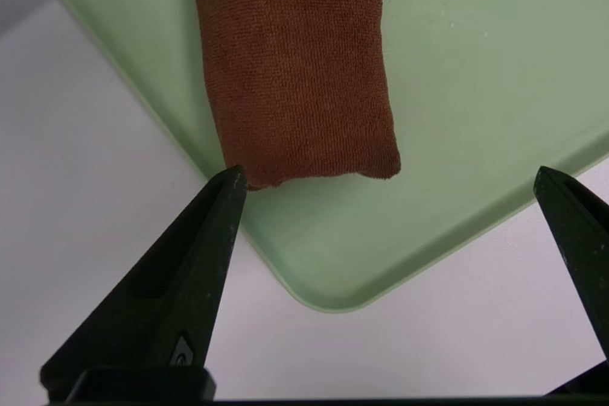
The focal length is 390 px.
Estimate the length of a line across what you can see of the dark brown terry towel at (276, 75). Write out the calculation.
Actual span ~ 7.7 cm
Opposite edges: (206, 82), (383, 66)
Span in pixels = sqrt((383 - 206)**2 + (82 - 66)**2) = 178 px
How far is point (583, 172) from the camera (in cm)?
23.0
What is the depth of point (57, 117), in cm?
20.4
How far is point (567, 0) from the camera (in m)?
0.207
